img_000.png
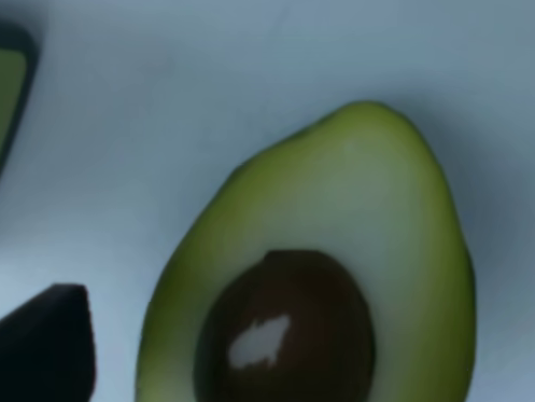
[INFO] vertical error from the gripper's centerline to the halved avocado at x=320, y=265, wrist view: 0.5 cm up.
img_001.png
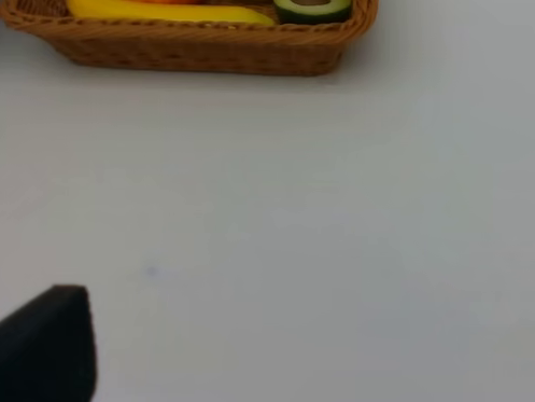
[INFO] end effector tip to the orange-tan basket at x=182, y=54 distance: 43.6 cm.
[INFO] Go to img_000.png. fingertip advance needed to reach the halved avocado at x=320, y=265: 0.9 cm.
